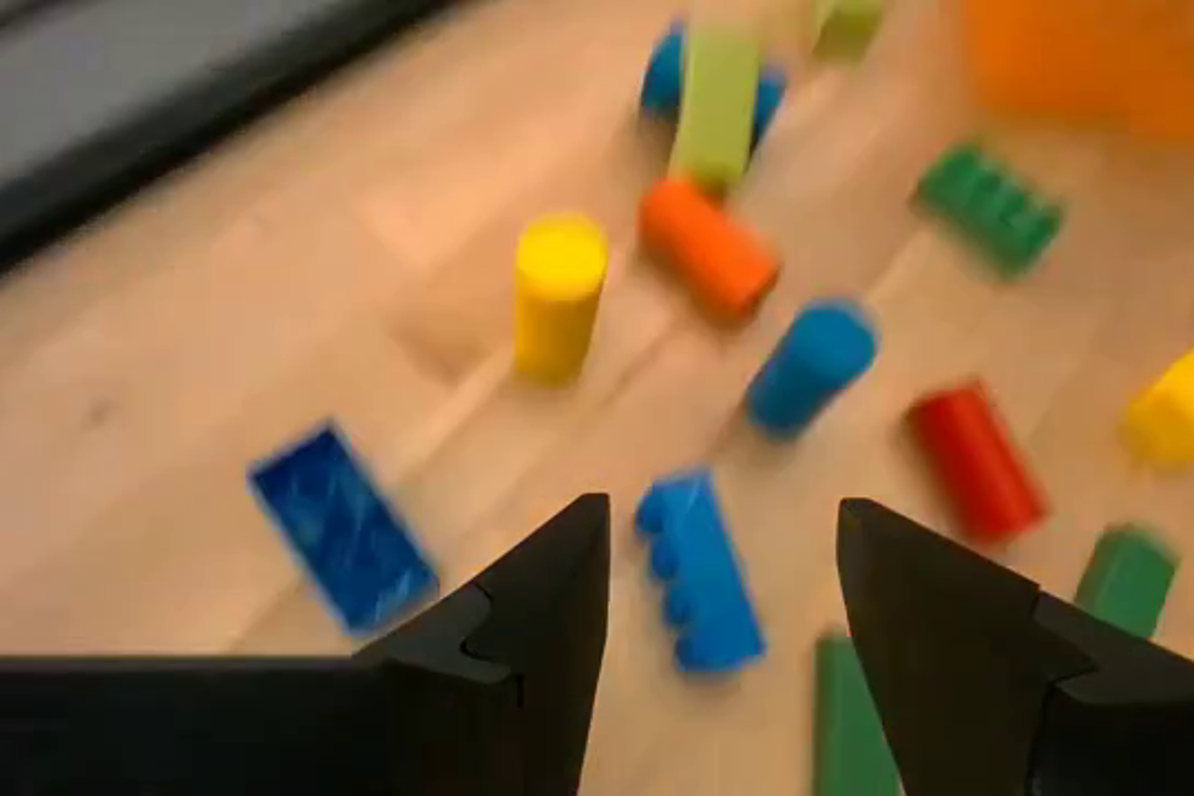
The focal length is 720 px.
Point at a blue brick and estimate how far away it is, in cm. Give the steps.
Position in the image: (710, 618)
Edges: (664, 478), (727, 672)
Apparent size = sqrt((727 - 664)^2 + (672 - 478)^2) = 204 px
Actual size: about 6.4 cm
Distance from the camera = focal length * actual size / apparent size = 720 * 6.4 / 204 = 22.6 cm
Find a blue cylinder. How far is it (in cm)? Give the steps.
Position in the image: (823, 352)
Edges: (782, 339), (837, 393)
Apparent size = sqrt((837 - 782)^2 + (393 - 339)^2) = 77 px
Actual size: about 2.6 cm
Distance from the camera = focal length * actual size / apparent size = 720 * 2.6 / 77 = 24.3 cm
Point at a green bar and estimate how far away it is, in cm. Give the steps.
Position in the image: (719, 51)
Edges: (682, 105), (752, 115)
Apparent size = sqrt((752 - 682)^2 + (115 - 105)^2) = 71 px
Actual size: about 3.0 cm
Distance from the camera = focal length * actual size / apparent size = 720 * 3.0 / 71 = 30.4 cm
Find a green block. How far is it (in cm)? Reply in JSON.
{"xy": [1124, 587], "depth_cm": 27.0}
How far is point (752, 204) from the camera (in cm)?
33.1
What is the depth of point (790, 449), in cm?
28.7
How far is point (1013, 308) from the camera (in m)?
0.332
